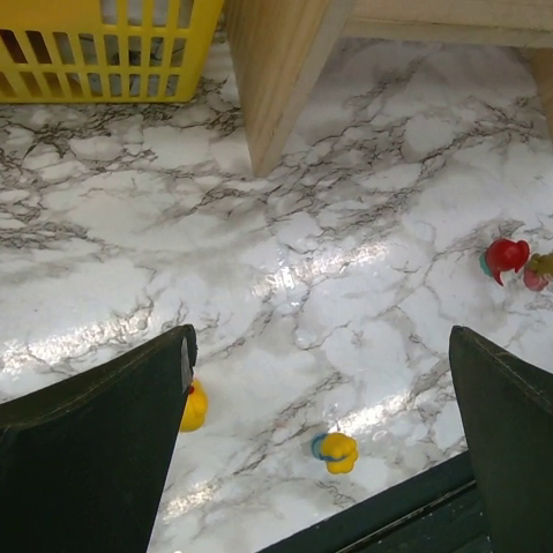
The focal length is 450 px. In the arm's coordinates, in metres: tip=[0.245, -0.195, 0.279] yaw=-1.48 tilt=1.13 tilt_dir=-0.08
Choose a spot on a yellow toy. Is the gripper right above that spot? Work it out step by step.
Yellow toy: pixel (196, 403)
Going straight down, the gripper lands at: (227, 367)
Offset right in the picture ≈ -0.027 m
Offset up in the picture ≈ -0.028 m
Picture right, in the arm's axes = (cos(yaw), sin(yaw)) = (cos(-1.48), sin(-1.48)) = (0.091, -0.996)
Picture up, in the arm's axes = (-sin(yaw), cos(yaw)) = (0.996, 0.091)
Move = offset right × picture right + offset up × picture up = -0.027 × (0.091, -0.996) + (-0.028) × (0.996, 0.091) = (-0.030, 0.024) m
Goal = tip + move = (0.245, -0.195) + (-0.030, 0.024) = (0.215, -0.171) m
Distance to move = √((-0.030)² + 0.024²) = 0.038 m
Lined up (within 0.02 m)? 0.038 ≥ 0.02, so no
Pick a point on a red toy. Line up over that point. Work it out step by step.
Red toy: pixel (505, 255)
Going straight down, the gripper lands at: (227, 367)
Offset right in the picture ≈ 0.264 m
Offset up in the picture ≈ 0.112 m
Picture right, in the arm's axes = (cos(yaw), sin(yaw)) = (cos(-1.48), sin(-1.48)) = (0.091, -0.996)
Picture up, in the arm's axes = (-sin(yaw), cos(yaw)) = (0.996, 0.091)
Move = offset right × picture right + offset up × picture up = 0.264 × (0.091, -0.996) + 0.112 × (0.996, 0.091) = (0.136, -0.253) m
Goal = tip + move = (0.245, -0.195) + (0.136, -0.253) = (0.381, -0.448) m
Distance to move = √(0.136² + (-0.253)²) = 0.287 m
Already lined up (within 0.02 m)? 0.287 ≥ 0.02, so no
